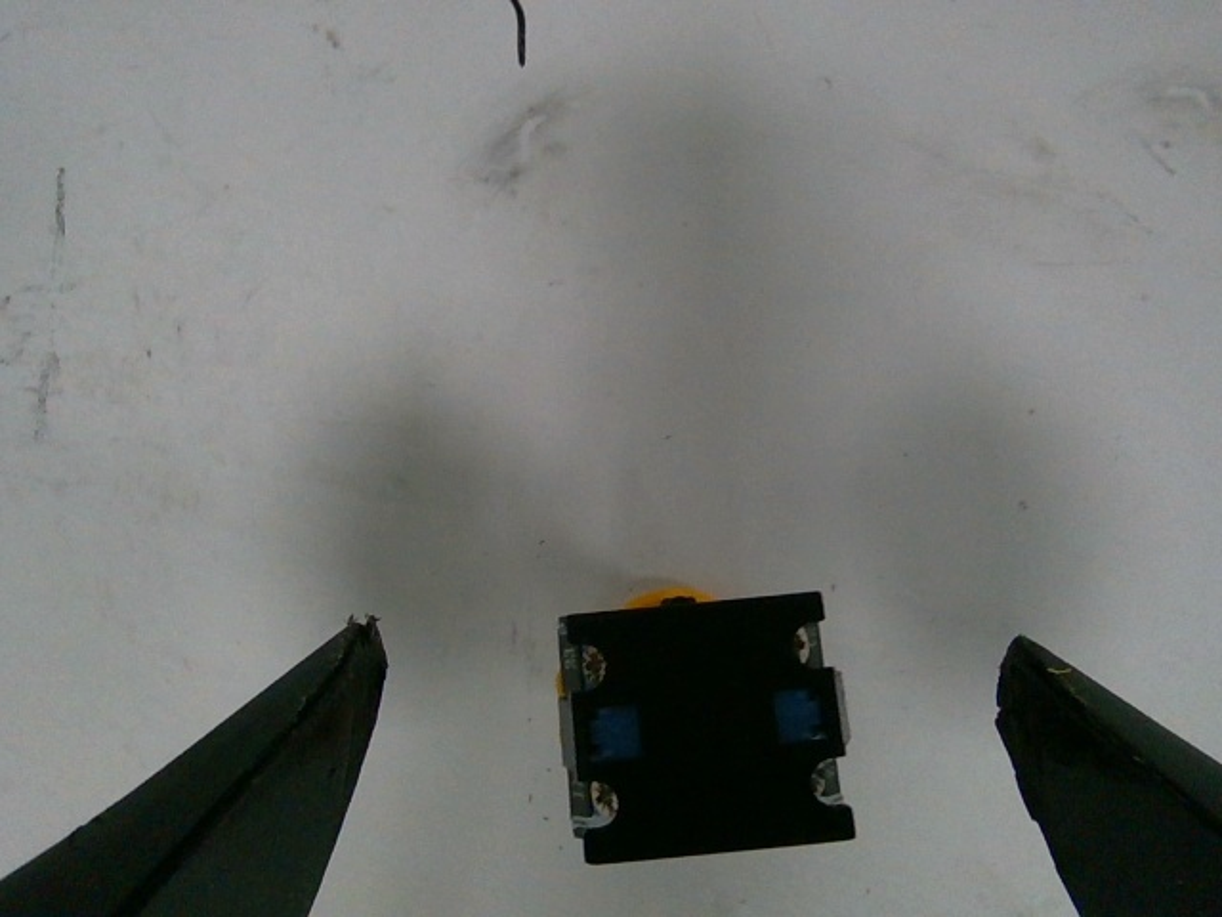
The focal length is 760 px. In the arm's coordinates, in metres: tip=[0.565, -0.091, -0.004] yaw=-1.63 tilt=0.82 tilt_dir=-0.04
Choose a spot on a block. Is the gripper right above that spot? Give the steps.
Block: pixel (705, 726)
Going straight down, the gripper lands at: (678, 629)
Gap right in the picture ≈ 0.003 m
Gap up in the picture ≈ -0.012 m
Picture right, in the arm's axes = (cos(yaw), sin(yaw)) = (cos(-1.63), sin(-1.63)) = (-0.059, -0.998)
Picture up, in the arm's axes = (-sin(yaw), cos(yaw)) = (0.998, -0.059)
Move = gap right × picture right + gap up × picture up = 0.003 × (-0.059, -0.998) + (-0.012) × (0.998, -0.059) = (-0.012, -0.002) m
Target = tip + move = (0.565, -0.091) + (-0.012, -0.002) = (0.553, -0.093) m
Distance to move = √((-0.012)² + (-0.002)²) = 0.012 m
Lined up (within 0.02 m)? 0.012 < 0.02, so yes
